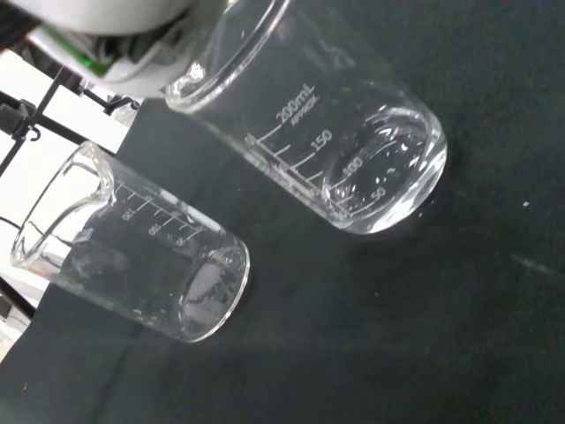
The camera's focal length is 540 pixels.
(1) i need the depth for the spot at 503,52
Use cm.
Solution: I'd say 23.1 cm.
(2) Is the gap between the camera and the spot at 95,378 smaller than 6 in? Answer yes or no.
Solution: No
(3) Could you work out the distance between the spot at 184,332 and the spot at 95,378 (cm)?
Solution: About 10.8 cm apart.
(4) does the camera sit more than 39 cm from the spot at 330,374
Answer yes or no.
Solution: No
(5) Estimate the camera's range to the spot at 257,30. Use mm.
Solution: About 166 mm.
